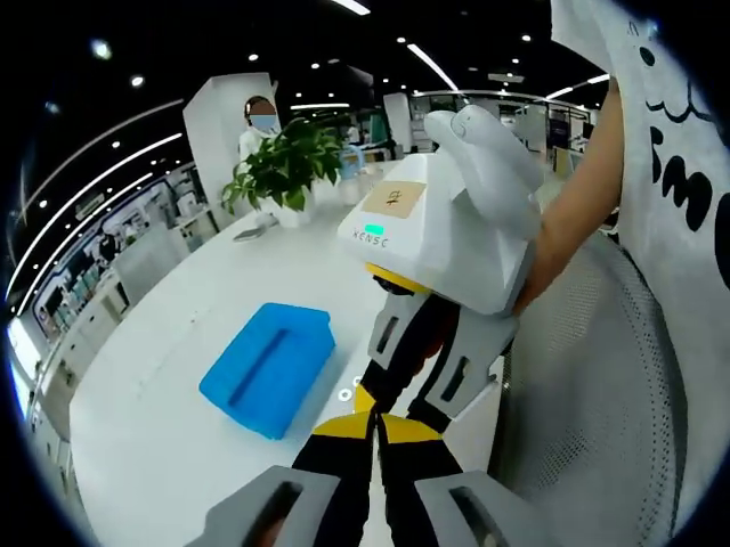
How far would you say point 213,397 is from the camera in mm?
226

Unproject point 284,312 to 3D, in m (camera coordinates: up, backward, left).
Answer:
(-0.027, -0.335, 0.138)

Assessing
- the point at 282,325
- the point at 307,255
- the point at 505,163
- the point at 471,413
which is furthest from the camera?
the point at 307,255

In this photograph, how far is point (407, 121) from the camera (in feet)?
14.816

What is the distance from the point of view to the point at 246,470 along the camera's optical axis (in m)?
0.188

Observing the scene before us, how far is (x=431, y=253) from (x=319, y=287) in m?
0.386

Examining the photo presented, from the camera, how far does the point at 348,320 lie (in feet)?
1.164

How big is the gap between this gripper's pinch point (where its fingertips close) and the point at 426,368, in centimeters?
16.5

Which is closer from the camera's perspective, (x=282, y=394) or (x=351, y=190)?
(x=282, y=394)

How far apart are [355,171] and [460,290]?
74.8cm

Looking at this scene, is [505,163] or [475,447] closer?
[505,163]

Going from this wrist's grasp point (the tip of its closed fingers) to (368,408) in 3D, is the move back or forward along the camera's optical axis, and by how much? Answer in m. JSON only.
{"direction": "forward", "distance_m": 0.043}

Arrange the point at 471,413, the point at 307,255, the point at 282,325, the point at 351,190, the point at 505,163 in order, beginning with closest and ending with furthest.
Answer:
the point at 505,163, the point at 471,413, the point at 282,325, the point at 307,255, the point at 351,190

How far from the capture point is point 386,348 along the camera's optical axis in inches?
6.15

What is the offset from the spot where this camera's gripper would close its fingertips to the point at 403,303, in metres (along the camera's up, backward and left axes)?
(0.052, -0.038, -0.012)

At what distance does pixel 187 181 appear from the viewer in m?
3.225

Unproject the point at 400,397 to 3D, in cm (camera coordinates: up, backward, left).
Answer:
(-11.3, -24.7, -2.5)

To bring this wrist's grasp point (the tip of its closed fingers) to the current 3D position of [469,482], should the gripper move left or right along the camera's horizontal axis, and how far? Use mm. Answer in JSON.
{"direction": "right", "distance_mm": 22}

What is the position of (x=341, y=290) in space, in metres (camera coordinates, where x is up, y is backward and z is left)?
(0.007, -0.419, 0.065)

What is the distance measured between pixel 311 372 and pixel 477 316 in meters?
0.218

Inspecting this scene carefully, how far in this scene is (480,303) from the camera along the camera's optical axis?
0.082 meters

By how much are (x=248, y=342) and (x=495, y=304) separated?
1.046 ft

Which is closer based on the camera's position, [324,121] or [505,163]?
[505,163]

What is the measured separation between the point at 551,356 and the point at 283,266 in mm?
543

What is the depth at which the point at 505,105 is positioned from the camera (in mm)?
3560

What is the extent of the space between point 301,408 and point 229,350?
12.4cm

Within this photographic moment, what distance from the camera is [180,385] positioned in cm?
28.9
